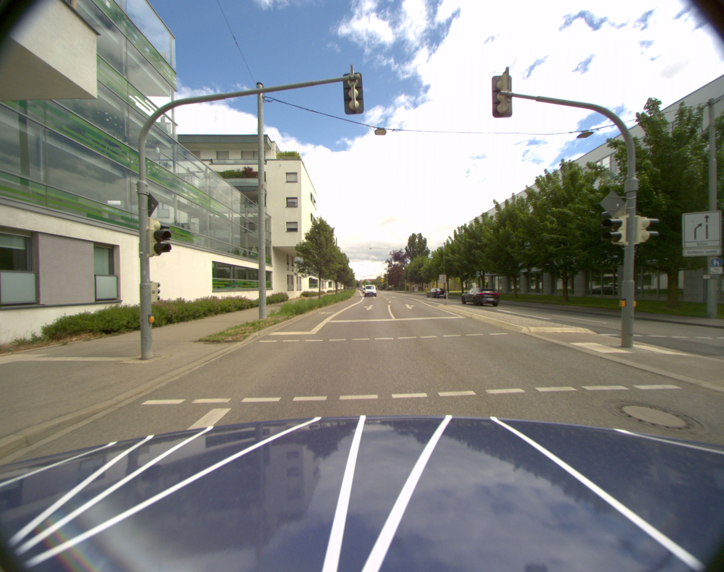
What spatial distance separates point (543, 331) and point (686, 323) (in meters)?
8.61

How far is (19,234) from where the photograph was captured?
24.8ft

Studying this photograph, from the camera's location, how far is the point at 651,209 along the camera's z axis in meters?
13.1

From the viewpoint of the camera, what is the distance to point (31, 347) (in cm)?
728

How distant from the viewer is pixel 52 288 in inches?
324

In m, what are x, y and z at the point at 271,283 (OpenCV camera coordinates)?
(-10.42, -0.64, 28.66)

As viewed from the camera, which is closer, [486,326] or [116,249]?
[486,326]

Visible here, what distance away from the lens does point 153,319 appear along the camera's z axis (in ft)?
33.5

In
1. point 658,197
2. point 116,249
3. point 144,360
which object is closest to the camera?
point 144,360

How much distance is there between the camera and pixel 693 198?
12.5 metres

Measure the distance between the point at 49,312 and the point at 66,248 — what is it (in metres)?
2.19

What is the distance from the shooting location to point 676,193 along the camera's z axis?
44.0 feet

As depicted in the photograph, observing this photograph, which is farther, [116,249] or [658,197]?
[658,197]

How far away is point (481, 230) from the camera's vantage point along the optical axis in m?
36.4

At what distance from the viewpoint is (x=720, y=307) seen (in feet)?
47.7

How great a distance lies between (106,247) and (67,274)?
1712 mm

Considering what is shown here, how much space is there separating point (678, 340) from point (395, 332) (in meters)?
8.28

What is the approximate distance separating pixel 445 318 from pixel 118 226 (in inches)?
579

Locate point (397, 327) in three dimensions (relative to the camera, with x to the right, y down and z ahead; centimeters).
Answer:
(139, 156, 1026)

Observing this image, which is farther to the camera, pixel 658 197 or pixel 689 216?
pixel 658 197

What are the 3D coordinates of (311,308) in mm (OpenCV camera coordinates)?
(-3470, 1291, 16916)

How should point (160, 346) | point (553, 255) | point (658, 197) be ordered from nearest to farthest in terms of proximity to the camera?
point (160, 346) → point (658, 197) → point (553, 255)

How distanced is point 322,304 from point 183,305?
8.69 metres
